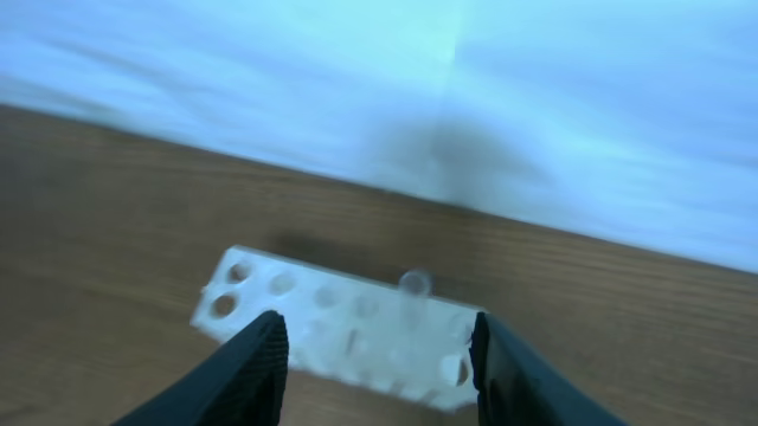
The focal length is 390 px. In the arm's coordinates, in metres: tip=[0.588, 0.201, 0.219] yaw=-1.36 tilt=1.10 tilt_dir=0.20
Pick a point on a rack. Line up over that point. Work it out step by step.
Rack: pixel (344, 326)
Spot straight below the gripper: below the picture
Error right in the picture ≈ -0.018 m
Error up in the picture ≈ 0.049 m
Picture right, in the arm's axes = (cos(yaw), sin(yaw)) = (cos(-1.36), sin(-1.36)) = (0.209, -0.978)
Picture up, in the arm's axes = (-sin(yaw), cos(yaw)) = (0.978, 0.209)
Move = error right × picture right + error up × picture up = -0.018 × (0.209, -0.978) + 0.049 × (0.978, 0.209) = (0.044, 0.028) m
Goal = tip + move = (0.588, 0.201) + (0.044, 0.028) = (0.632, 0.229) m
Distance to move = √(0.044² + 0.028²) = 0.052 m
Lined up to begin with (within 0.02 m)? 0.052 ≥ 0.02, so no
